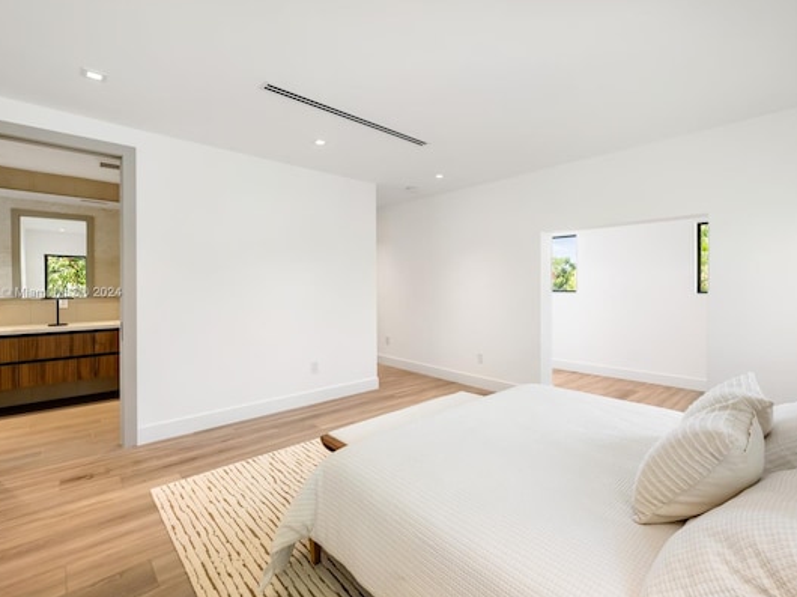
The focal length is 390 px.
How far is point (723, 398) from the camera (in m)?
1.488
